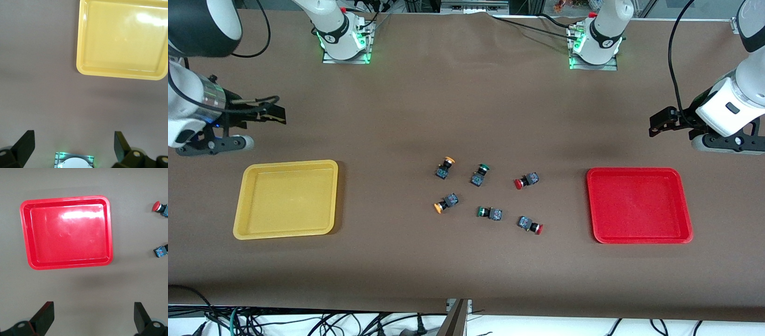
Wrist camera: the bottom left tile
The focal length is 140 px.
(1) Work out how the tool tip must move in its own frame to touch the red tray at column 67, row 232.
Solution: 131mm to the left / 112mm up / 383mm forward
